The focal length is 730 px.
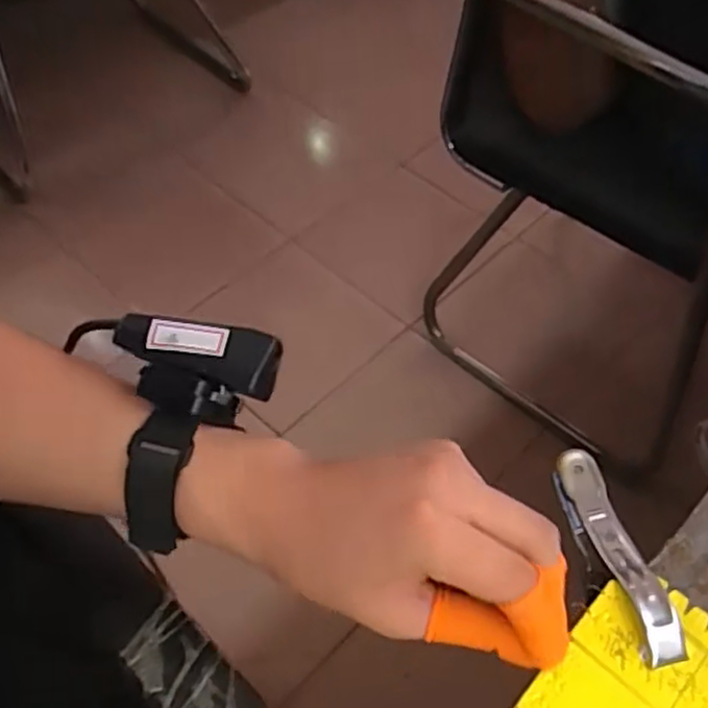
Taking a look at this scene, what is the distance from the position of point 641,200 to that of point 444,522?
0.679 m

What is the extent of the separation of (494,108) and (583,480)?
584mm

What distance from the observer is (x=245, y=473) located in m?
0.326

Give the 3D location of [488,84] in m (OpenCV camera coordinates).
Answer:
(0.151, -0.290, 0.810)

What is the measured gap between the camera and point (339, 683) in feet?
3.080

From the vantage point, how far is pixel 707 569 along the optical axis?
0.339m

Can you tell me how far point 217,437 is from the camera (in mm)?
343

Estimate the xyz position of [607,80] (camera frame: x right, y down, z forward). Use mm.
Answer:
(261, -276, 743)

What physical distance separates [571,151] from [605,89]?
91mm

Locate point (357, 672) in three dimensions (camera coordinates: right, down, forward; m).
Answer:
(0.007, 0.422, 0.938)

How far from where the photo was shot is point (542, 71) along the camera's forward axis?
76.0cm

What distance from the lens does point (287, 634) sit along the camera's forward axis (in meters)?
0.962

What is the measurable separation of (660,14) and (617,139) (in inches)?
4.89

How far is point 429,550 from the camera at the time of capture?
0.268m

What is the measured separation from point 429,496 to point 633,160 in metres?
0.655

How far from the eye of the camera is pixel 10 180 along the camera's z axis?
1557 mm

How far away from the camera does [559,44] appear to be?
72.5 centimetres

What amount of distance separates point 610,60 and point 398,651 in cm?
74.0
